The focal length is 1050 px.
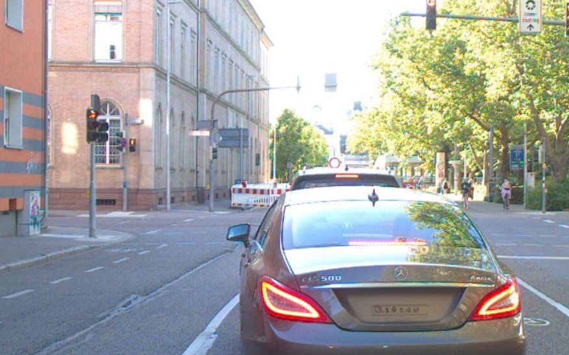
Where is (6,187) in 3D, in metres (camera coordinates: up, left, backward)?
(-0.21, 6.53, -25.44)

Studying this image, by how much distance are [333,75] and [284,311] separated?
4265cm

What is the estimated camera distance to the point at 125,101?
149ft

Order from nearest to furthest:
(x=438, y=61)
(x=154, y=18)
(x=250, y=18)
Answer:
(x=154, y=18) < (x=438, y=61) < (x=250, y=18)

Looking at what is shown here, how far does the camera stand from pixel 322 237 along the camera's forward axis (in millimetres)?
6621

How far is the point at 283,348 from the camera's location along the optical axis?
19.9 feet

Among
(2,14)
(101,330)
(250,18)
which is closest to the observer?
(101,330)

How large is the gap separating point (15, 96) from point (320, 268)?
857 inches

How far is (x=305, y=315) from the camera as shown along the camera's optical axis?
6.11m

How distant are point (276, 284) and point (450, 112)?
63022mm

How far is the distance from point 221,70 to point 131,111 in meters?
19.6

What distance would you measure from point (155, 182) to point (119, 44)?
19.4 ft

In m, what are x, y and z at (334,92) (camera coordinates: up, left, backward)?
(3.75, -2.31, -48.44)

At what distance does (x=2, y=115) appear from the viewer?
25.1m

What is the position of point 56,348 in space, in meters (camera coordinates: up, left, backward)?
(-1.52, 2.12, -10.03)

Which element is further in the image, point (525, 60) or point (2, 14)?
point (525, 60)

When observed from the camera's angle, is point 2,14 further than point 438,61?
No

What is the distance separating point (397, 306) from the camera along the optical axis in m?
6.11

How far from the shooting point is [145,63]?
4529cm

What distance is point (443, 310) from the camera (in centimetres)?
612

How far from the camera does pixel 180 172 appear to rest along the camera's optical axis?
52234mm

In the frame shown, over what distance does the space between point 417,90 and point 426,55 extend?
264cm

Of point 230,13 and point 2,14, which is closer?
point 2,14
